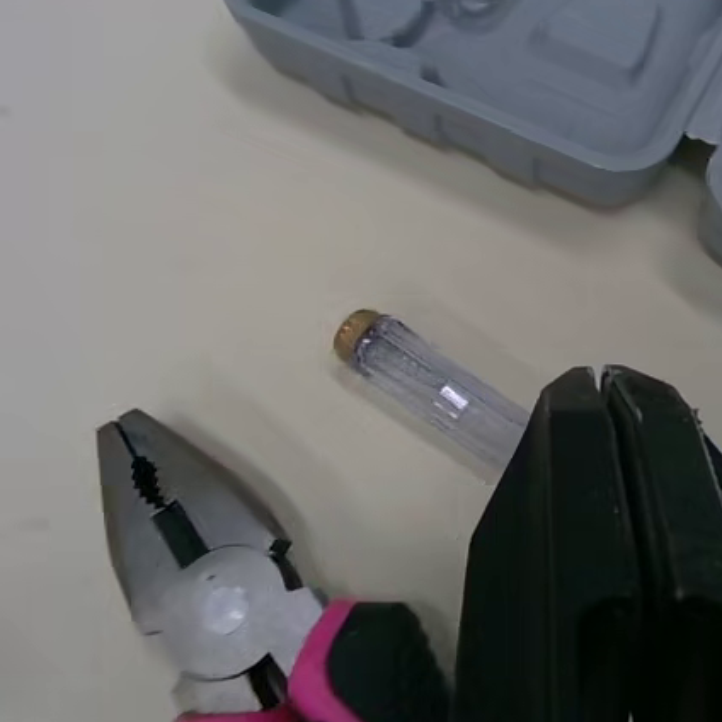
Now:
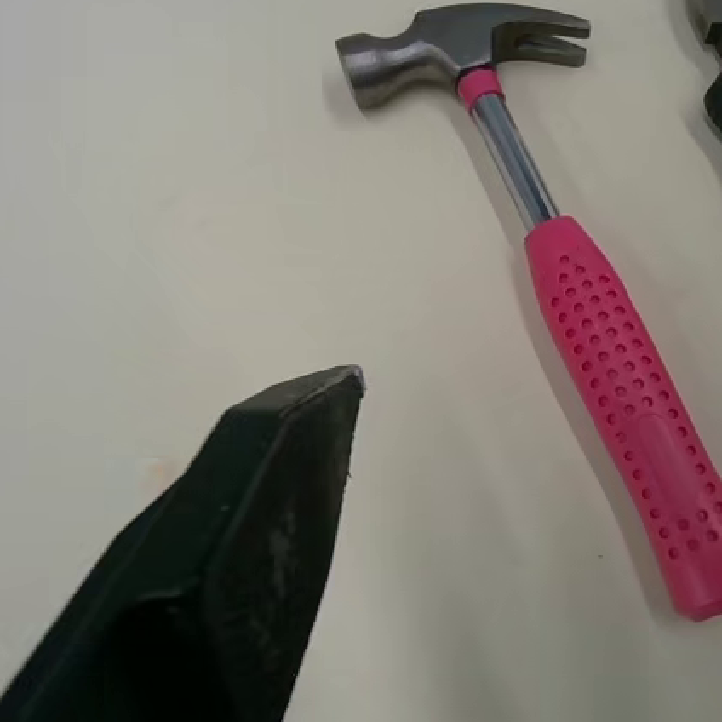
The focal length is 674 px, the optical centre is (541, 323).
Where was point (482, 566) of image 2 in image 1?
out of view
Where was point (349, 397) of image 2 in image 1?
on the gripper
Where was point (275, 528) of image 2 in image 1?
on the gripper
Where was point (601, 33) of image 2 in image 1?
out of view
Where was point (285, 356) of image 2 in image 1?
out of view
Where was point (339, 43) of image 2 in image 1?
out of view
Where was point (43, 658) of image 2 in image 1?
on the gripper
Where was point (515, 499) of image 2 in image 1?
out of view
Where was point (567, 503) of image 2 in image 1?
out of view
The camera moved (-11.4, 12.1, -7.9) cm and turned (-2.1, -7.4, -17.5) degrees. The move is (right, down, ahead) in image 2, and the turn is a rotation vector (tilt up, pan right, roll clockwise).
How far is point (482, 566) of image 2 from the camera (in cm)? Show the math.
In image 1: out of view, so can't triangulate
Depth by eye ~ 15.6 cm
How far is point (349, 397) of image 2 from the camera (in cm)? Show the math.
In image 1: it moves with the camera, so can't triangulate
Depth by eye ~ 9.4 cm
